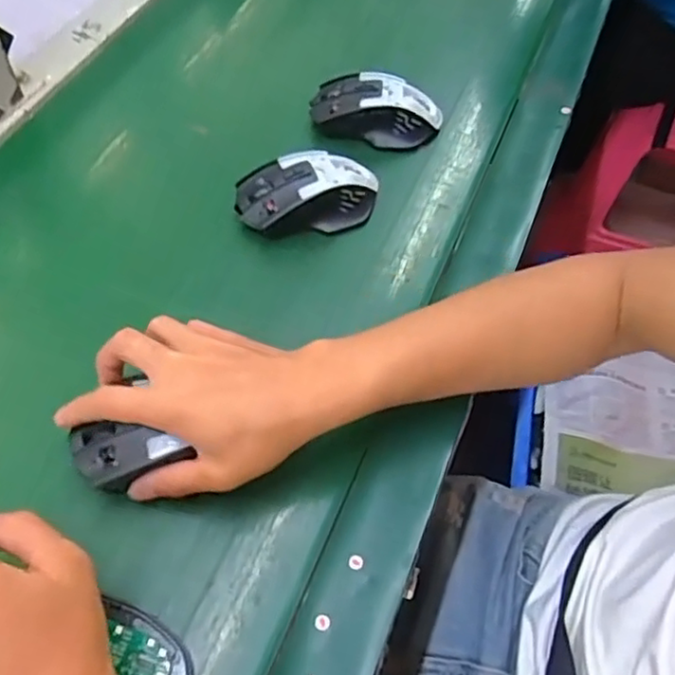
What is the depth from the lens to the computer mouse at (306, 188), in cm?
52.8
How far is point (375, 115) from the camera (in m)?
0.568
